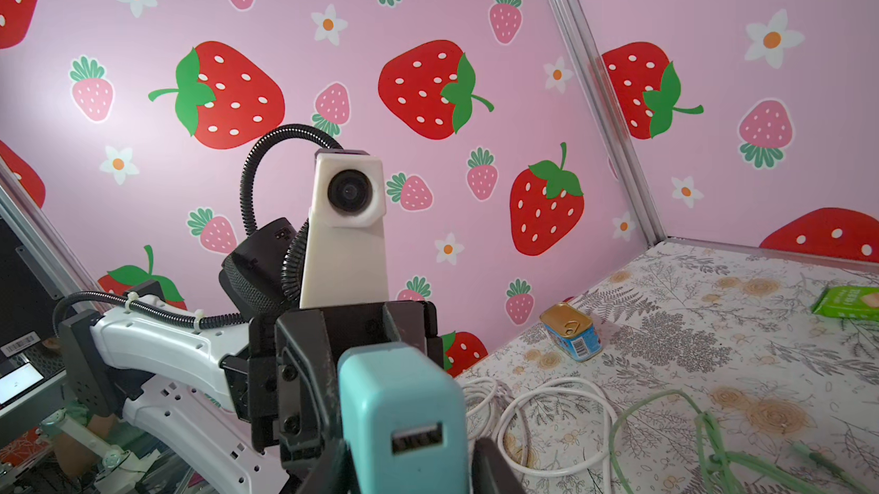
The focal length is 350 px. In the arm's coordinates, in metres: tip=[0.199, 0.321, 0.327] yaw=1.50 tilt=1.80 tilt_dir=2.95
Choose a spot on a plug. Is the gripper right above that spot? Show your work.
Plug: pixel (404, 420)
Spot straight below the gripper: (406, 460)
Offset right in the image ≈ 0.010 m
Offset up in the image ≈ -0.015 m, ignoring height (the point only appears above the landing spot because of the viewpoint)
Image right, in the arm's axes = (cos(yaw), sin(yaw)) = (cos(1.50), sin(1.50)) = (0.071, 0.997)
Image up, in the arm's axes = (-sin(yaw), cos(yaw)) = (-0.997, 0.071)
Move = offset right × image right + offset up × image up = 0.010 × (0.071, 0.997) + (-0.015) × (-0.997, 0.071) = (0.016, 0.009) m
Target = tip + move = (0.199, 0.321) + (0.016, 0.009) = (0.215, 0.330) m
Distance to move = √(0.016² + 0.009²) = 0.018 m
Lined up (within 0.02 m)? 0.018 < 0.02, so yes
